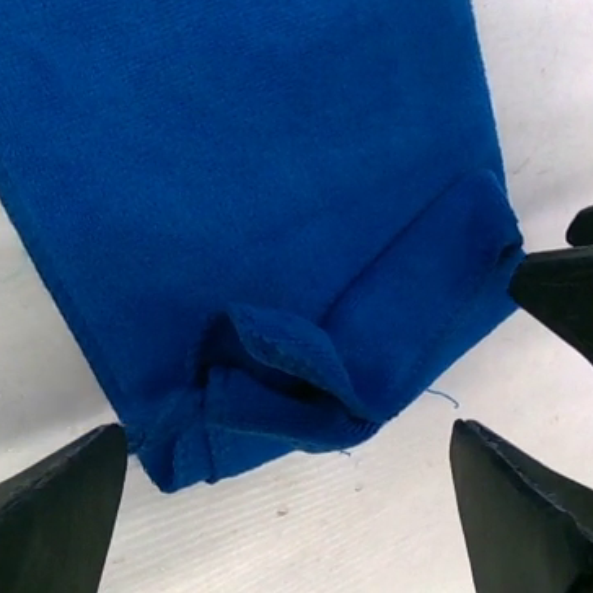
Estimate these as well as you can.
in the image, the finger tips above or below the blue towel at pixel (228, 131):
Below
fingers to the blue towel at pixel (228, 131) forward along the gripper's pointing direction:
7.6 cm
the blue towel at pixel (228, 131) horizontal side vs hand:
Left
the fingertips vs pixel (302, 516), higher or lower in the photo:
Higher
